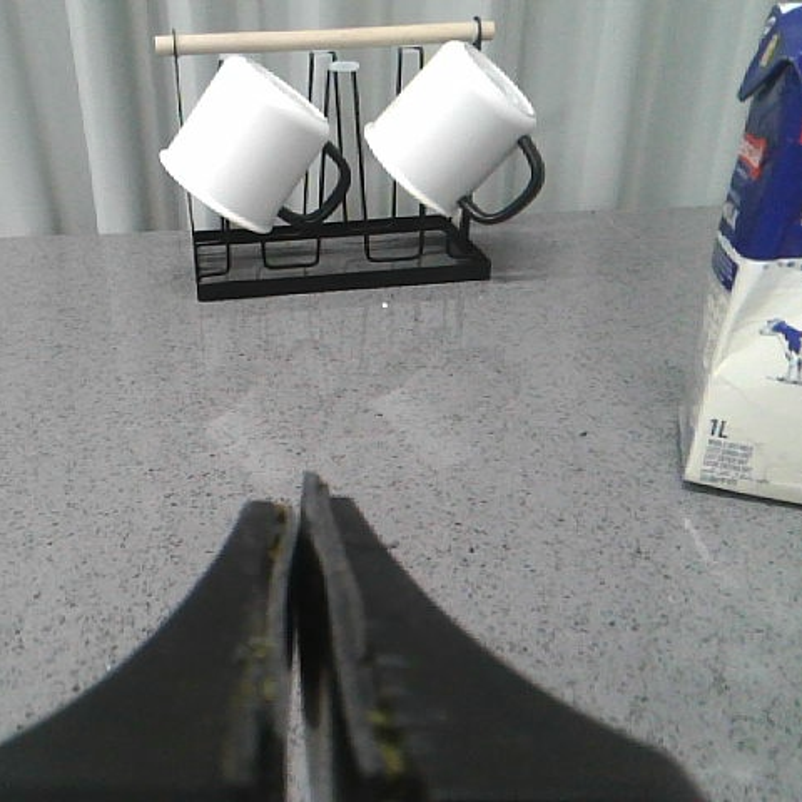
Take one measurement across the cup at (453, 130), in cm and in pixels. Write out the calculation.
Real size ≈ 11.6 cm
Opposite edges: (408, 85), (527, 205)
Apparent size = √((527 - 408)² + (205 - 85)²) = 169 px
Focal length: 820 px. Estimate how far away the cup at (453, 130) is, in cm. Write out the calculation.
Distance from the camera = focal length · real size / apparent size = 820 · 11.6 / 169 = 56.3 cm
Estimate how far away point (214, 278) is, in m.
0.634
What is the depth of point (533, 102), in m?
0.754
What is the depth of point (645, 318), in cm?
55.7
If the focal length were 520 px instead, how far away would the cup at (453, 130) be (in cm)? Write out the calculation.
Distance from the camera = focal length · real size / apparent size = 520 · 11.6 / 169 = 35.7 cm
